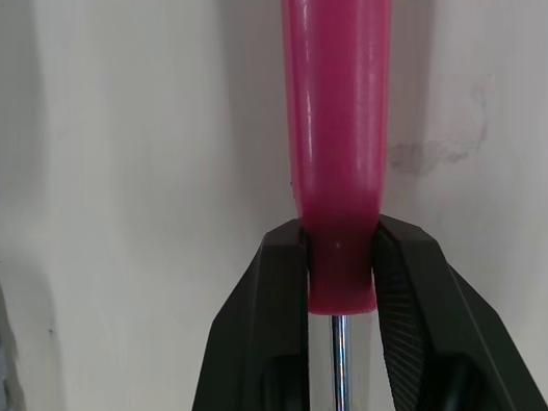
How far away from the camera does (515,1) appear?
78 millimetres

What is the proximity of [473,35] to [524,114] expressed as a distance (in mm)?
21

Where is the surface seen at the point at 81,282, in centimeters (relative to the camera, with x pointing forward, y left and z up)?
(12.2, 5.6, -2.2)

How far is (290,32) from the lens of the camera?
3.03 inches

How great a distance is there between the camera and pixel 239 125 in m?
0.096

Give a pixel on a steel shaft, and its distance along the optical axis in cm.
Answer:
[341, 378], 10.5 cm

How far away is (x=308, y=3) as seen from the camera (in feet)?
0.239

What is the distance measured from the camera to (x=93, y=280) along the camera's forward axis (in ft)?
0.397

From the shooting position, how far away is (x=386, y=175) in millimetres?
89

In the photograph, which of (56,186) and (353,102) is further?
(56,186)

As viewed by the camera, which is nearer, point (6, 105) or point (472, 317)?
point (472, 317)

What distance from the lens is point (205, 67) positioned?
93 millimetres

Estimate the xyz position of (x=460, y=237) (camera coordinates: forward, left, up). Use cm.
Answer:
(9.9, -4.6, -0.8)

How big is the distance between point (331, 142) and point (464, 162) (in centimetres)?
3.4

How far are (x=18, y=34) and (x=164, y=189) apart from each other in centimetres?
4.9

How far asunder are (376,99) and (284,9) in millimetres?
25

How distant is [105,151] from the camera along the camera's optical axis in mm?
105
